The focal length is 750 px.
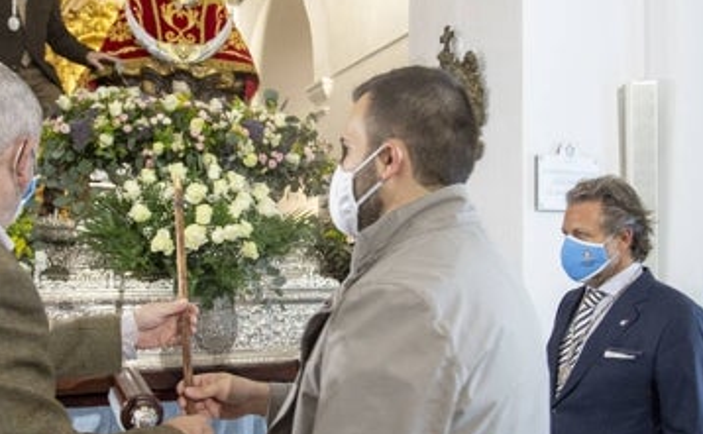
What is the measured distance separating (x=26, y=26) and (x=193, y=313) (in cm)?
305

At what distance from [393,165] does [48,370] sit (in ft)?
2.64

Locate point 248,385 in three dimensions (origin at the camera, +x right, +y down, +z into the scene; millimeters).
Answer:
(-276, 450, 1998)

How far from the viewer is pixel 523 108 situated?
11.5 ft

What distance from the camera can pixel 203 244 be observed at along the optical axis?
3.12 metres

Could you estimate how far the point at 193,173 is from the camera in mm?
3532

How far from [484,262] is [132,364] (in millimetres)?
2171

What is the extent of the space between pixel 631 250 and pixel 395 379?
1810 mm

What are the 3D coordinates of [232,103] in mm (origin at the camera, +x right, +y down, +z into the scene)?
(-634, -606, 3972)

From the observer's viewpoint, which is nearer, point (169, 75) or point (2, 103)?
point (2, 103)

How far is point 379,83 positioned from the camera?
166 cm

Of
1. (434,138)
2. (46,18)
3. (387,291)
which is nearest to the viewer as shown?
(387,291)

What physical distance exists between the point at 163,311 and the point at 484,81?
2.13 meters

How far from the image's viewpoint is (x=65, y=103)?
367 cm

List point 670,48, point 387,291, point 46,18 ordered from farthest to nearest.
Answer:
point 46,18
point 670,48
point 387,291

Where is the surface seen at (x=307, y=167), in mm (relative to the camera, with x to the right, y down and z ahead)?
(-236, -259, 3964)

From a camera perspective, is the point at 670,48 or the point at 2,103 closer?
the point at 2,103

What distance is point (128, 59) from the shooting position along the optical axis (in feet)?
16.0

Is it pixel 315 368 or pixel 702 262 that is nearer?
pixel 315 368

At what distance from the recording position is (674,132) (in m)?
3.55

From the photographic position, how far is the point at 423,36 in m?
4.51

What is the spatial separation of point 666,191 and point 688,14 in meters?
0.83

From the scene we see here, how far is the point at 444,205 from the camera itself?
1.55 m
